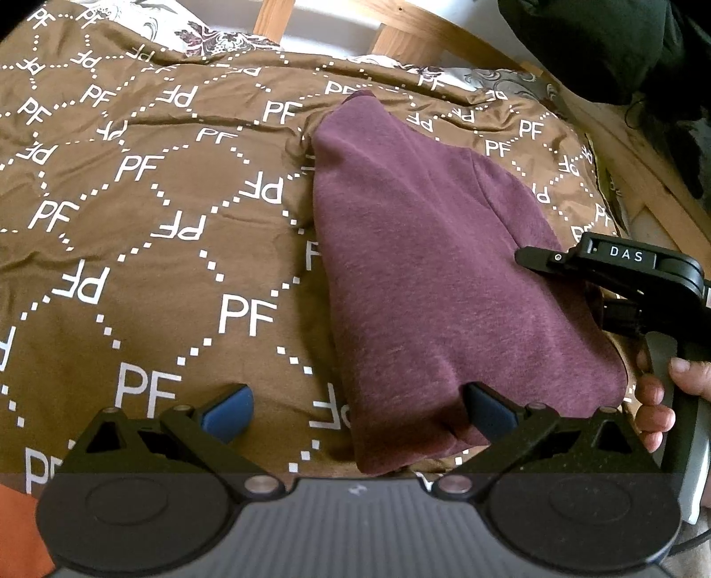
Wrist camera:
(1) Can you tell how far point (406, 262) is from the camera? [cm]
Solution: 16.3cm
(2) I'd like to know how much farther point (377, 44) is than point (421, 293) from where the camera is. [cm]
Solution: 23.8cm
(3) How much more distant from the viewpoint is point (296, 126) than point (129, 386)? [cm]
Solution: 12.8cm
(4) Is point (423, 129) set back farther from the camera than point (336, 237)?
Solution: yes
